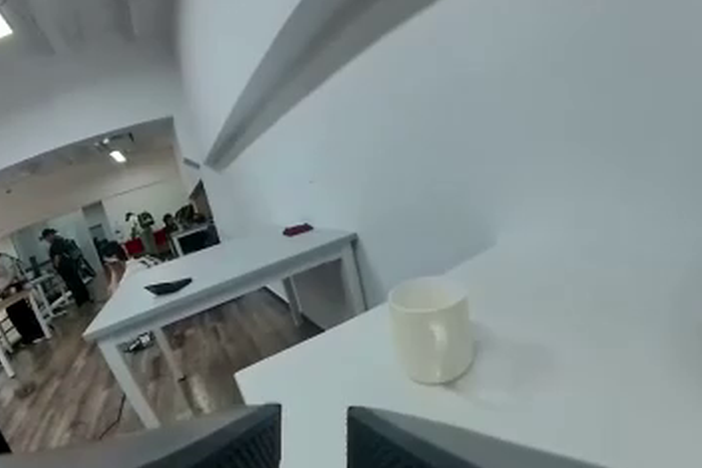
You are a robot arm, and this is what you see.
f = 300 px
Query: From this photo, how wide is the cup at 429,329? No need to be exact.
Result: Probably around 3 in.
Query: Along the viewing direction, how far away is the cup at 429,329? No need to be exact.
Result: Roughly 11 in.
